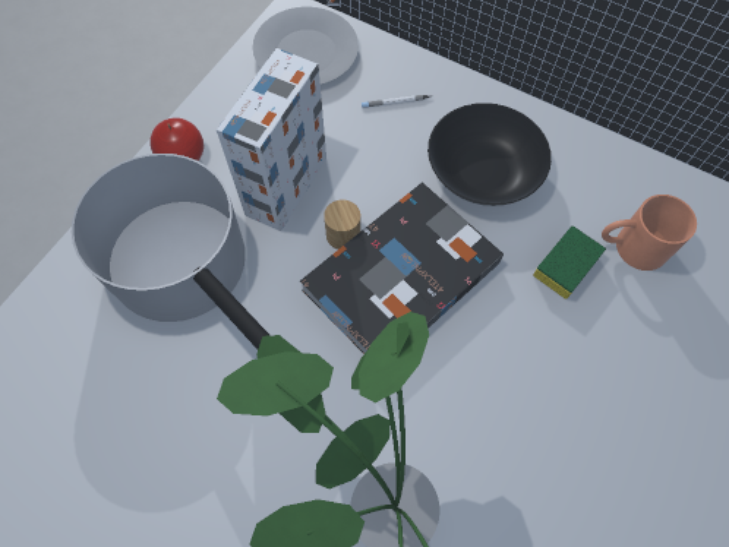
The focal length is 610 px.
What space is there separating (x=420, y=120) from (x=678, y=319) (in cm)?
49.2

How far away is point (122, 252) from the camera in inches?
34.86

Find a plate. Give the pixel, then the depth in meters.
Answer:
(309, 40), 1.062 meters

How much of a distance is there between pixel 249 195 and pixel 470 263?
321mm

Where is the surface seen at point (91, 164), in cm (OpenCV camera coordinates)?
(-84.6, -33.8, 192.3)

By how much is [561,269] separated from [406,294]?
222 millimetres

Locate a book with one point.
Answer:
(401, 268)

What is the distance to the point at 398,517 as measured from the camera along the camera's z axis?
1.857 ft

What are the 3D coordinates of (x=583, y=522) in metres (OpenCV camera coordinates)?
(0.268, 0.306, 0.733)

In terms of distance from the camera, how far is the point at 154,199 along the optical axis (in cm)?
90.3

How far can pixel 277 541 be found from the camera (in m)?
0.496

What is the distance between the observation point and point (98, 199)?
32.47 inches

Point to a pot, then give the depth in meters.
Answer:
[164,240], 0.894 meters

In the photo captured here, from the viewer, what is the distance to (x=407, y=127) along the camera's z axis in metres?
0.989

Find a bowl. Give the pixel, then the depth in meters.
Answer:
(489, 154), 0.962 meters

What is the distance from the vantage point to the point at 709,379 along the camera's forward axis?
0.811 m

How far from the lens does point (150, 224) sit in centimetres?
90.5

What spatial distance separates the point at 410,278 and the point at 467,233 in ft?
0.362
